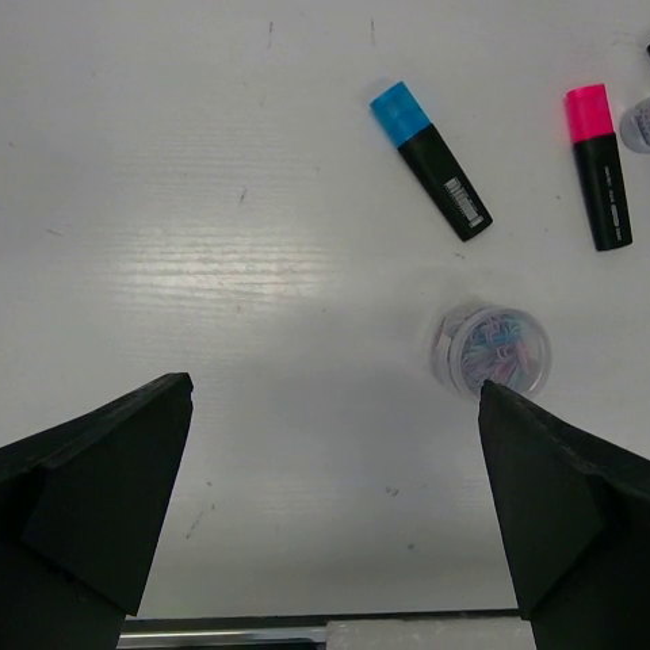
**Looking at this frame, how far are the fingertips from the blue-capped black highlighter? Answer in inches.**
8.9 inches

